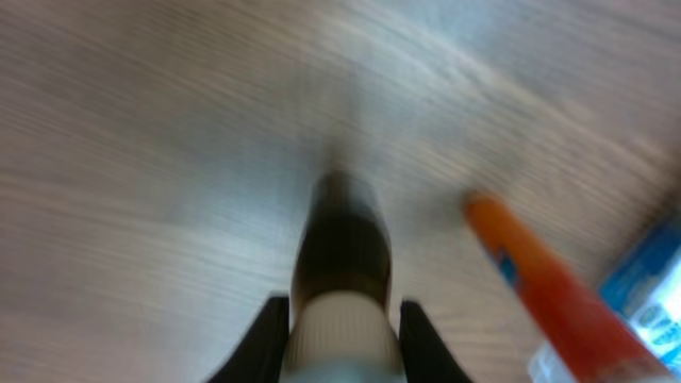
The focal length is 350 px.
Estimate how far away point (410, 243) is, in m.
0.23
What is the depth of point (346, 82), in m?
0.18
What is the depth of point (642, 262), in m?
0.23
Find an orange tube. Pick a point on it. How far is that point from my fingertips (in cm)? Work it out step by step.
Where the fingertips would meet: at (339, 314), depth ≈ 9.5 cm
Orange tube: at (603, 354), depth ≈ 12.4 cm
Ahead = object depth - fingertip depth = 12.4 - 9.5 = 2.9 cm
Right of the fingertips ≈ 9.6 cm
Down from the fingertips ≈ 2.5 cm
Distance = √(ahead² + right² + down²) = √(2.9² + 9.6² + 2.5²) = 10.3 cm
